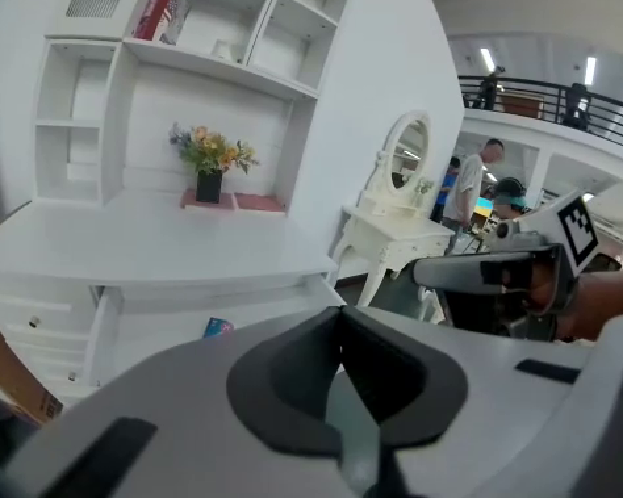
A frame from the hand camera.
At what distance from the camera does pixel x=431, y=57 appear?
A. 38.1 inches
B. 65.4 inches
A
Let me know the depth of pixel x=429, y=108.
A. 11.5 inches
B. 48.8 inches
C. 23.6 inches
D. 5.6 inches
B
Judging by depth only, is pixel x=385, y=58 nearer to the viewer than pixel x=322, y=75?
A. Yes
B. No
B
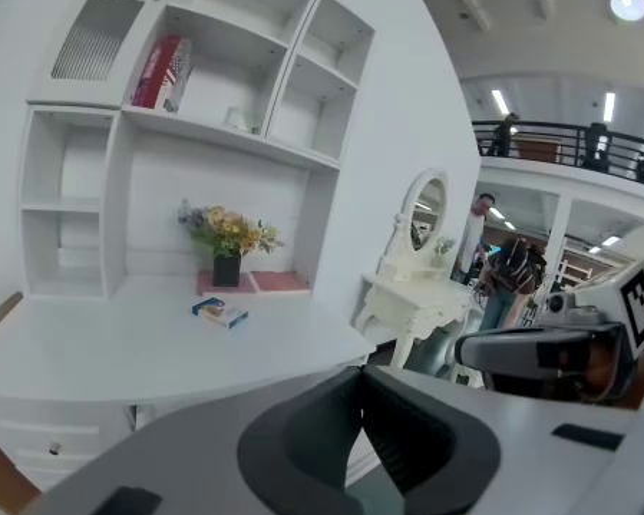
At what distance from the camera does pixel x=296, y=284 appear?
A. 53.1 inches
B. 36.1 inches
B
Let me know the depth of pixel x=504, y=197.
A. 144.4 inches
B. 89.5 inches
A
Judging by depth only, is pixel x=382, y=304 nearer to the viewer than pixel x=517, y=227?
A. No
B. Yes
B
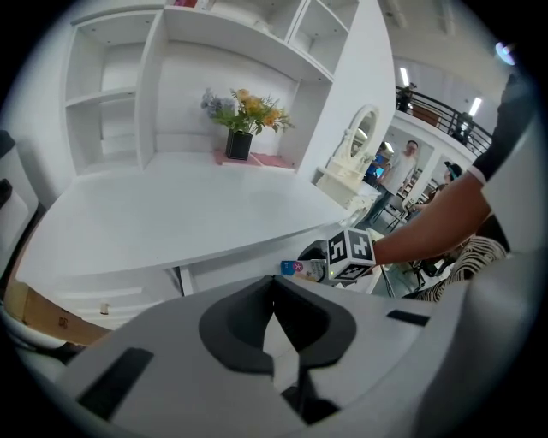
At what distance from the camera does pixel x=334, y=257 appear?
A. 8.4 inches
B. 12.7 inches
A
Let me know the depth of the pack located at x=298, y=268.
A. 6.2 inches
B. 13.1 inches
C. 27.8 inches
D. 59.0 inches
B
Judging by depth only, is pixel x=351, y=150 nearer to the viewer than pixel x=259, y=198?
A. No
B. Yes
A
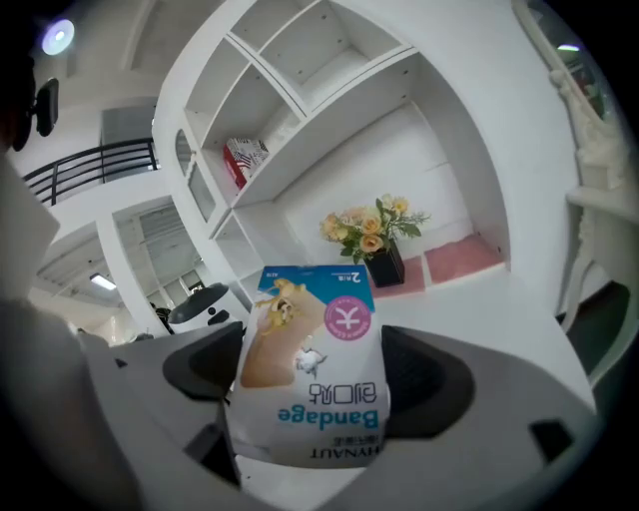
At what distance from the camera does pixel x=429, y=247 appear?
A. 33.1 inches
B. 18.3 inches
C. 10.1 inches
B
Let me know the depth of pixel x=309, y=394.
A. 2.2 inches
B. 3.8 inches
A
Judging by depth only, is pixel x=258, y=141 nearer to the viewer than pixel x=226, y=316?
A. No
B. Yes
B
